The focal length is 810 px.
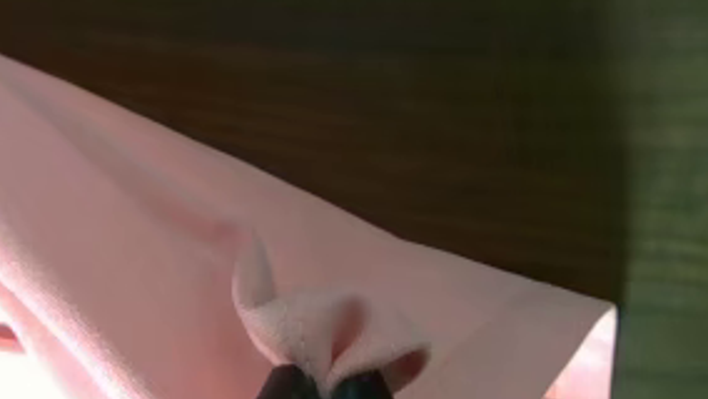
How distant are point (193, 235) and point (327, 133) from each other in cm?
4.7

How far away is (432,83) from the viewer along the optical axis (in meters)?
0.220

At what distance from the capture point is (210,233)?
0.735 feet

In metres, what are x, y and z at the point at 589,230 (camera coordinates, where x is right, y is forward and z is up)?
(0.063, 0.221, -0.008)

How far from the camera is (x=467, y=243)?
0.226 metres

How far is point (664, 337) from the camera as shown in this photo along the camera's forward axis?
22.4cm

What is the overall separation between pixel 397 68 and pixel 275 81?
3.4 centimetres

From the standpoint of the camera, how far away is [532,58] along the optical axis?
0.705ft

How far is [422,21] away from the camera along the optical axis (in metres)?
0.217

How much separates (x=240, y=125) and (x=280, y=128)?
0.012 m

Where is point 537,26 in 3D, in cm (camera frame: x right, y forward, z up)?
(4.8, 21.3, 4.6)

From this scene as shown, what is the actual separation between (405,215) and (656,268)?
0.068 m

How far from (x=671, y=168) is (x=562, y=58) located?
0.041 metres

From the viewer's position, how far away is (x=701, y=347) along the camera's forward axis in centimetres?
22.3

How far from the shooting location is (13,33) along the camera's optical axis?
0.234m

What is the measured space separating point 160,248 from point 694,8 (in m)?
0.156

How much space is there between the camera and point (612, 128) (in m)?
0.216

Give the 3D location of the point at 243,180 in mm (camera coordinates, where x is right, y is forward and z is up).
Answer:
(-31, 227, 6)
